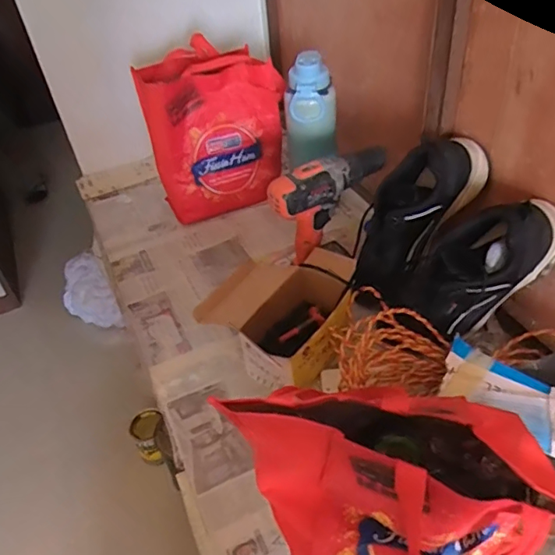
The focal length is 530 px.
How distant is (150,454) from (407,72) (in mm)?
1139

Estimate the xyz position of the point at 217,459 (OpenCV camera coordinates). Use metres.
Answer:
(-0.076, 0.228, 0.665)

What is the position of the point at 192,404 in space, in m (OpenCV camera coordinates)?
(-0.117, 0.176, 0.733)

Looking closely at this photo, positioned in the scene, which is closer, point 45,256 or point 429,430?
point 429,430

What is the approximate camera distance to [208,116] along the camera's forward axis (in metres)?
0.889

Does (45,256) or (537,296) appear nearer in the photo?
(537,296)

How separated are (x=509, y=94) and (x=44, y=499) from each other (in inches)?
68.61

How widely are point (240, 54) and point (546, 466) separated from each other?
723 millimetres

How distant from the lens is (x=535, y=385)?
584mm

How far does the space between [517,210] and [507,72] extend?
0.168 meters

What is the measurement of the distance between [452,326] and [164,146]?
0.561 meters

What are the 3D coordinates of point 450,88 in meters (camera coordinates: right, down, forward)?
(0.226, -0.246, 0.692)

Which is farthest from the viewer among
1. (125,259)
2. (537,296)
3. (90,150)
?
(90,150)

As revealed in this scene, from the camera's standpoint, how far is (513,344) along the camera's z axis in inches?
27.77

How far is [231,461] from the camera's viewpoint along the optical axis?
2.165ft

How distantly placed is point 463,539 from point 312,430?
0.170m

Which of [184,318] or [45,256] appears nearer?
[184,318]

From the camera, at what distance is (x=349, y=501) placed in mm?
486

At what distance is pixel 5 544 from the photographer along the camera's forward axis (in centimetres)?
157.6

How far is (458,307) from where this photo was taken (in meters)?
0.660

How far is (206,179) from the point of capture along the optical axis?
0.945m

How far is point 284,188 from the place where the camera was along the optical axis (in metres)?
0.704

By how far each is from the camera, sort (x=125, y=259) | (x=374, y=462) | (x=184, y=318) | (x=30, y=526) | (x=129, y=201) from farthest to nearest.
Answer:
1. (x=30, y=526)
2. (x=129, y=201)
3. (x=125, y=259)
4. (x=184, y=318)
5. (x=374, y=462)
